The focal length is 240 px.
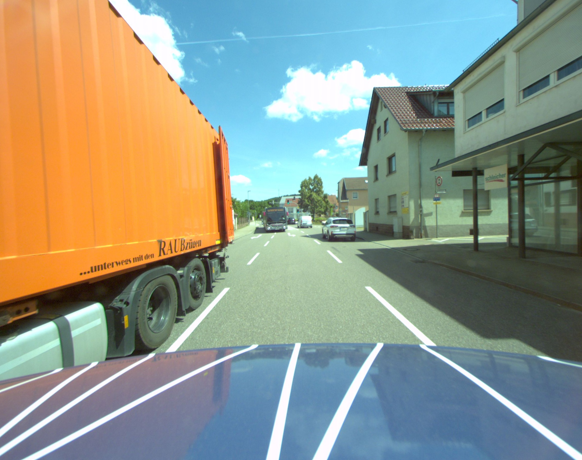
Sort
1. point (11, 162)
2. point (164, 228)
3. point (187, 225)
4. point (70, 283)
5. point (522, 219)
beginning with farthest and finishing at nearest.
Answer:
point (522, 219), point (187, 225), point (164, 228), point (70, 283), point (11, 162)

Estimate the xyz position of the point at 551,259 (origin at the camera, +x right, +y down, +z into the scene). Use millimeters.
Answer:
(8730, 971, 7890)

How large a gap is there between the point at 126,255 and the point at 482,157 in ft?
29.9

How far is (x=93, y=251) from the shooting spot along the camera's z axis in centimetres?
229

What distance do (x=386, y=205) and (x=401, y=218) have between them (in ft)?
9.98

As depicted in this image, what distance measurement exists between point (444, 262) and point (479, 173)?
4163 millimetres

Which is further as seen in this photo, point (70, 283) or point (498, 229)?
point (498, 229)

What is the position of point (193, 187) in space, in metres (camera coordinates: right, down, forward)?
(-1.84, -0.81, 4.62)

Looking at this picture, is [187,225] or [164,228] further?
[187,225]

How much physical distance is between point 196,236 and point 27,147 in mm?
3011

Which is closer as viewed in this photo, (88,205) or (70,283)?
(70,283)

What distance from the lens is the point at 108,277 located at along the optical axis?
2.41 m

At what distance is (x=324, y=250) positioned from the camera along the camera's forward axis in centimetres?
1260

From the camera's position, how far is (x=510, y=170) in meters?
9.06

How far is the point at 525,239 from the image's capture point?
24.4ft

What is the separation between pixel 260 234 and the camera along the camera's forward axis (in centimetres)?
2749

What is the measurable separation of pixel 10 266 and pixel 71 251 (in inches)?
17.3

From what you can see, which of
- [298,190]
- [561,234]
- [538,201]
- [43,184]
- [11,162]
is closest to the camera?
[11,162]

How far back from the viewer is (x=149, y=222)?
3.14 meters

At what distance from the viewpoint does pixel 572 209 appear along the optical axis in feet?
24.1

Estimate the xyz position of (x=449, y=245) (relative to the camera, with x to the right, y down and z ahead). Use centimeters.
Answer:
(811, 80, 1221)

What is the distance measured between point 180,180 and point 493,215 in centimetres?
1781

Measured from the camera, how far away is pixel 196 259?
4920mm
